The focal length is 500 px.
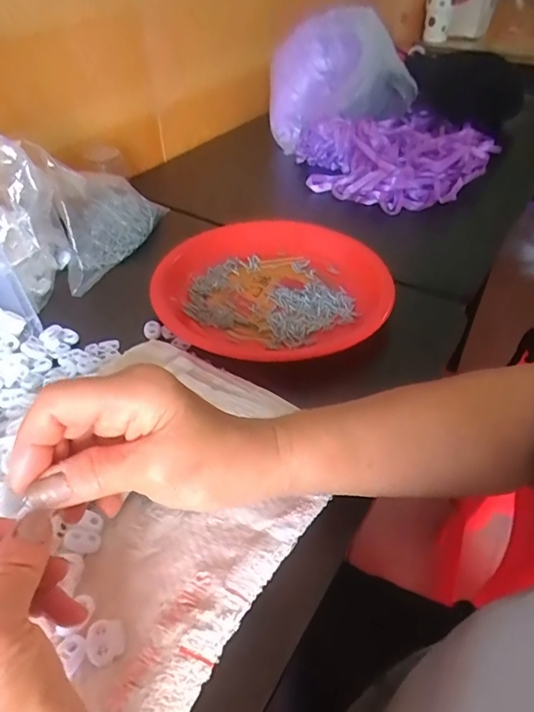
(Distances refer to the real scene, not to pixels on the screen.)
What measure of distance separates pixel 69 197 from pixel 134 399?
0.370 meters

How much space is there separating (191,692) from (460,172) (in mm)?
686

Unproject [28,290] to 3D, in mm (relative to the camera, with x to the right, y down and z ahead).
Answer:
(-233, -64, 489)

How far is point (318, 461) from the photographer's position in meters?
0.278

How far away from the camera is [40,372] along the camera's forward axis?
16.58 inches

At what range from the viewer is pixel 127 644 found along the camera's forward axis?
265 mm

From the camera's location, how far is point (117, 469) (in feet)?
0.763

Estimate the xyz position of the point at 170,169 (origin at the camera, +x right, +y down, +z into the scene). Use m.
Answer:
(-0.156, -0.301, 0.803)

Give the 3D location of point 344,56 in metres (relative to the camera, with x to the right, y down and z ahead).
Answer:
(0.107, -0.414, 0.689)

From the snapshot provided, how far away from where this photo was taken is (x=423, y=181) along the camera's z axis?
2.179ft

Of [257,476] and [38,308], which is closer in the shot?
[257,476]

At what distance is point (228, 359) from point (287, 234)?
211mm

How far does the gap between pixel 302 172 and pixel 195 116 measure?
25.6cm

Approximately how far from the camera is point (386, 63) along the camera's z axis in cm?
70.7

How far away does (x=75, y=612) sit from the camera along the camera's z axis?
241mm

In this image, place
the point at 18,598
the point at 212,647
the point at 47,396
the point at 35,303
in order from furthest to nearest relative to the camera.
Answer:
1. the point at 35,303
2. the point at 212,647
3. the point at 47,396
4. the point at 18,598

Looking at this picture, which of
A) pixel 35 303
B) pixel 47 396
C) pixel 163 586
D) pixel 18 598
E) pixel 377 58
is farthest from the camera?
pixel 377 58

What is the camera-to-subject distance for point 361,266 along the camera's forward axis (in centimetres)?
50.8

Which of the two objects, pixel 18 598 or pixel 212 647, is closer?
pixel 18 598

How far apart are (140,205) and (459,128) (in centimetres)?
51.2

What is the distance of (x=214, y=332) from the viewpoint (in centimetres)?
45.9

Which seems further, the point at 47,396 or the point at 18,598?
the point at 47,396

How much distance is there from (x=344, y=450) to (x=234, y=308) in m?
0.238
